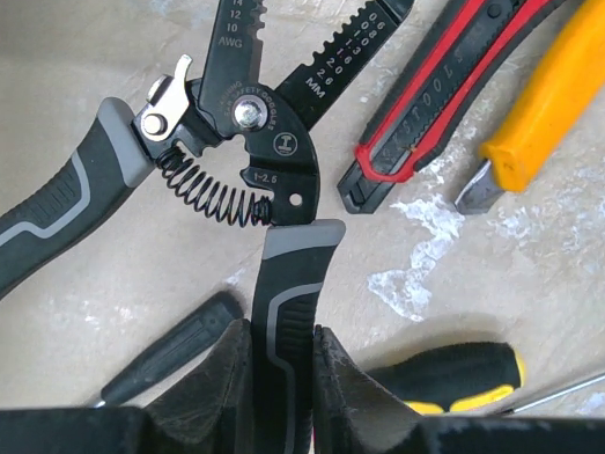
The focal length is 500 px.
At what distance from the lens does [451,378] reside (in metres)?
0.219

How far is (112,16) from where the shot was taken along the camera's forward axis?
220mm

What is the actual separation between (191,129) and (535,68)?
15.5 cm

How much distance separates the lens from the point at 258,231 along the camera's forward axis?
0.234m

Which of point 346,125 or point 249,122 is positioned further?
point 346,125

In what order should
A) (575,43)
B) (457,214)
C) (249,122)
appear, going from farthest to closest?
(457,214) → (575,43) → (249,122)

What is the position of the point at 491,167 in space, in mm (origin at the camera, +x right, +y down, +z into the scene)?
(80, -25, 216)

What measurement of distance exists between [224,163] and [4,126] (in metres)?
0.103

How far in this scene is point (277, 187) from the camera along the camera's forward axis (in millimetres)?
128

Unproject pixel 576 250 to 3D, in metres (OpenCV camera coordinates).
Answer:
(0.127, 0.011, 0.235)

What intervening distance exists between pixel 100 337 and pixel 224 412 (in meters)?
0.188

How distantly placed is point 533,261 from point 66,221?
20.1 centimetres

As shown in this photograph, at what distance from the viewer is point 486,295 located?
0.238 m

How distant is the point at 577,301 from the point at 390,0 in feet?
0.601

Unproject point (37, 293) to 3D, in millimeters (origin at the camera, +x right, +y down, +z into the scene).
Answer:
(-129, 32, 240)

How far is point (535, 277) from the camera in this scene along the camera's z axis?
0.777 ft

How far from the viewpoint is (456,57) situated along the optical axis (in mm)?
206

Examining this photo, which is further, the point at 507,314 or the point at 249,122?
the point at 507,314

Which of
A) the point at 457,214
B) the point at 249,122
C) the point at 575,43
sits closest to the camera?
the point at 249,122

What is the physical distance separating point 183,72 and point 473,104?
14.5cm

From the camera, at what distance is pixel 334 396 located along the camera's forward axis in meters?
0.087

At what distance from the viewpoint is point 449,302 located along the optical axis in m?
0.239

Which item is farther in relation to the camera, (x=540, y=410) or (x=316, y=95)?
(x=540, y=410)
